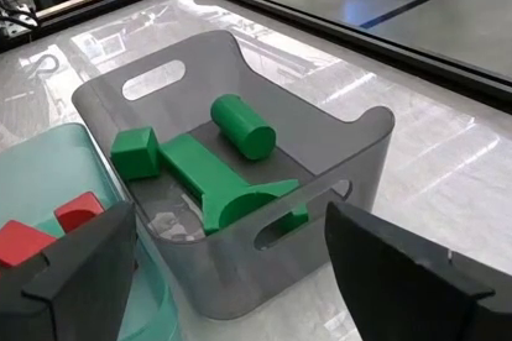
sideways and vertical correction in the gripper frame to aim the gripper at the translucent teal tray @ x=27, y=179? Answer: 13.6 centimeters left, then 7.1 centimeters down.
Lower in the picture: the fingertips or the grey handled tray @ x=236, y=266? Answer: The grey handled tray @ x=236, y=266.
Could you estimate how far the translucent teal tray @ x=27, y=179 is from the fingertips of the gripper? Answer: About 23.0 centimeters.
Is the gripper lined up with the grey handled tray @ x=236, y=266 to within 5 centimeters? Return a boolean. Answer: False
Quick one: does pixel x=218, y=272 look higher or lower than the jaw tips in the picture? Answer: Lower.
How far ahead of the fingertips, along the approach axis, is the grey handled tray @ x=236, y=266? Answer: About 6.3 centimeters.
